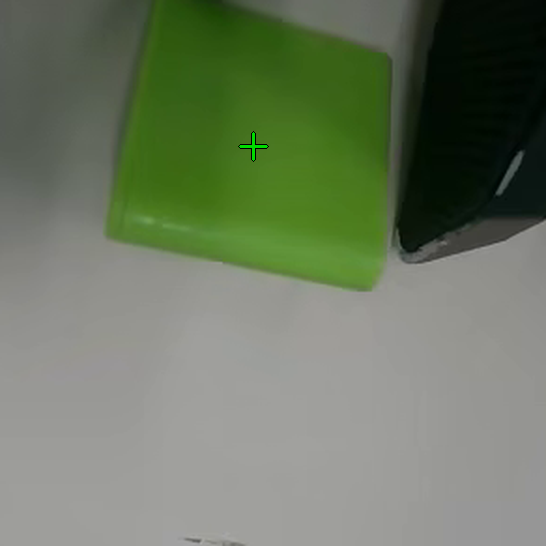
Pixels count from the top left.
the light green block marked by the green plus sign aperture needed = 30 mm
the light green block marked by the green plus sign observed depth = 79 mm
